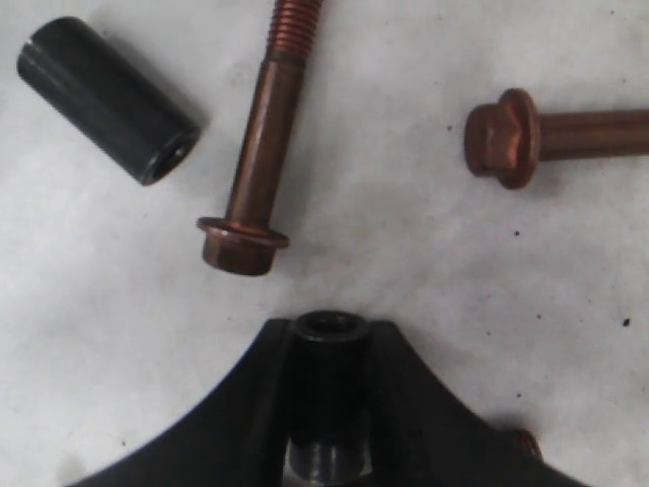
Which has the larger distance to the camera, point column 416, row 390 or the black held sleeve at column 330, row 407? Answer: the black held sleeve at column 330, row 407
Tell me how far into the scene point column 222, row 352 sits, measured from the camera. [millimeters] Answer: 124 millimeters
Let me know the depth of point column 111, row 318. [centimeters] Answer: 12 centimeters
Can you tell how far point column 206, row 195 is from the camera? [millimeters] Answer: 118 millimeters
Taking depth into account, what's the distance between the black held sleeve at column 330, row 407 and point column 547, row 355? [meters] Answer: 0.05 meters
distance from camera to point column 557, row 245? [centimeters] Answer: 12 centimeters
